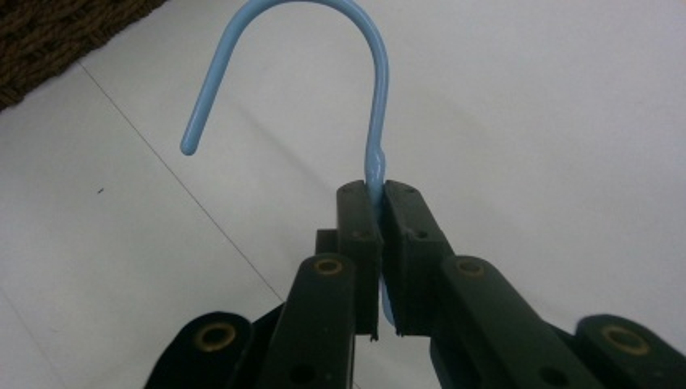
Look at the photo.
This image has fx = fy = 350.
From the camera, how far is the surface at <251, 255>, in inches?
The surface at <251, 255> sits about 6.7 in away.

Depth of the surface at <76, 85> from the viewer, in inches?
The surface at <76, 85> sits about 7.6 in away.

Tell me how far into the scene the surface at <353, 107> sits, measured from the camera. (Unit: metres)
It's roughly 0.194 m from the lens.

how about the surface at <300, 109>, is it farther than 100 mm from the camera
Yes.

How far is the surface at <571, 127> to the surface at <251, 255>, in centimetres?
Somewhere around 18.6 cm.

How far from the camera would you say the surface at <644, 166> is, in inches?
Somewhere near 7.4 in.

